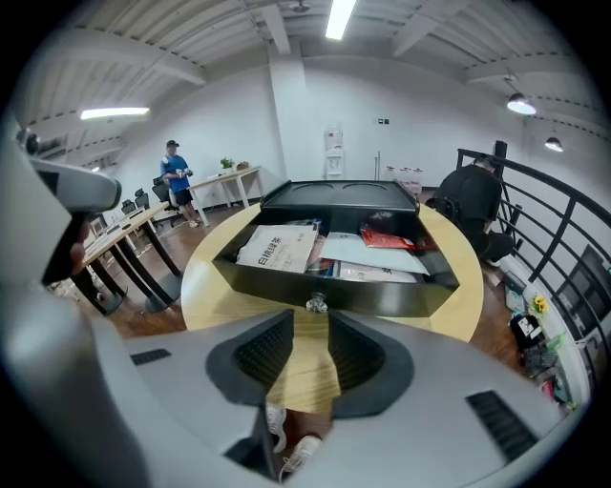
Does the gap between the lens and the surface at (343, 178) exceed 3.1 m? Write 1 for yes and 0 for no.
0
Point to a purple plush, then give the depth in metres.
Not in the image.
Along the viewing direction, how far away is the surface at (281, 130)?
Roughly 2.13 m.
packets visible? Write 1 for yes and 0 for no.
1
